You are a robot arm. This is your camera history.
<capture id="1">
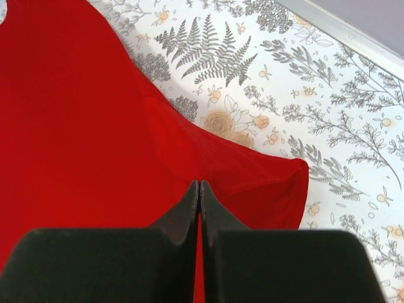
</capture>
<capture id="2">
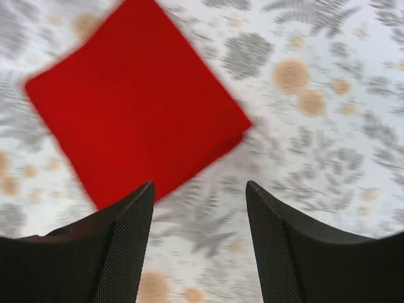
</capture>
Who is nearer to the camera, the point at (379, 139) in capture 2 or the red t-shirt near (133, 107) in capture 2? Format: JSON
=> {"result": "point at (379, 139) in capture 2"}
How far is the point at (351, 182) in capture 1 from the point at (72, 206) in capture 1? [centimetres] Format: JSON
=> {"result_cm": 37.9}
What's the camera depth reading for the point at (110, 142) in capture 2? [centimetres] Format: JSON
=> {"result_cm": 32.6}
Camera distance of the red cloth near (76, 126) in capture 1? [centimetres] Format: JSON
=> {"result_cm": 37.7}
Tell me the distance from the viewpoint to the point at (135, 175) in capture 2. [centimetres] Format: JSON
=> {"result_cm": 31.9}
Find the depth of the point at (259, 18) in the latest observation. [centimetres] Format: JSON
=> {"result_cm": 30.4}
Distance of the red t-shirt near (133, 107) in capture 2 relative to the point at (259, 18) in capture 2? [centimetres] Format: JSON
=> {"result_cm": 19.4}
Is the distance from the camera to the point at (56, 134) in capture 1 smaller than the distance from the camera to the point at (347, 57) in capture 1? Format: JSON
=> {"result": false}
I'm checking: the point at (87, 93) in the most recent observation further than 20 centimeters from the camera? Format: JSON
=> {"result": true}
